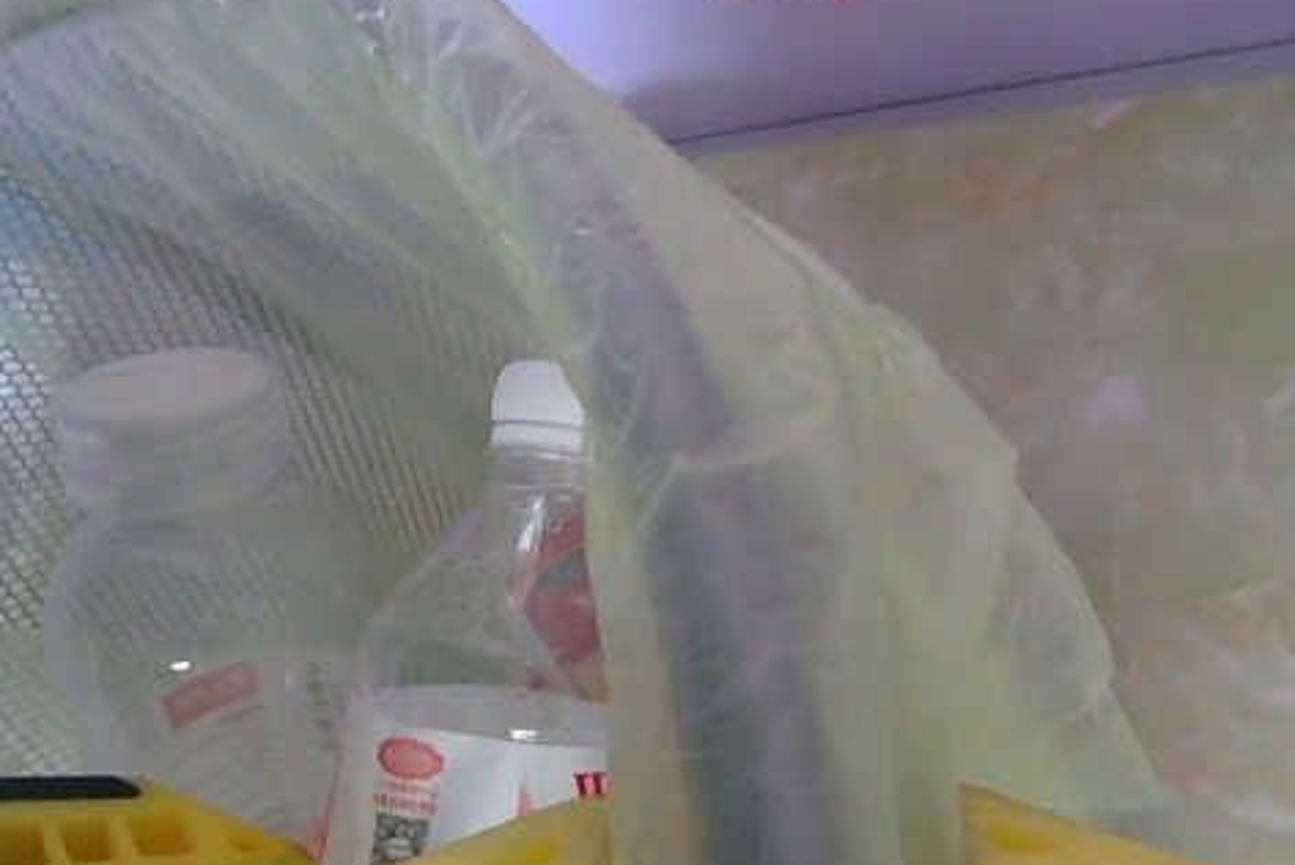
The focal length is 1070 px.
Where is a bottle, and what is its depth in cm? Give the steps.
Location: (212, 583)
Edge pixels: (51, 589), (369, 602)
Apparent span = √((369 - 51)² + (602 - 589)²) = 318 px
Real span ≈ 6.5 cm
Depth = focal length · real span / apparent span = 1070 · 6.5 / 318 = 21.9 cm
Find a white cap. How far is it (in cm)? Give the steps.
Location: (163, 432)
Edge pixels: (151, 355), (190, 509)
Apparent span = √((190 - 151)² + (509 - 355)²) = 159 px
Real span ≈ 3.2 cm
Depth = focal length · real span / apparent span = 1070 · 3.2 / 159 = 21.5 cm
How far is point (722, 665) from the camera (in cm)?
7.2
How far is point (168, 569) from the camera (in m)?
0.220
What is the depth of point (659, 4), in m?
0.411
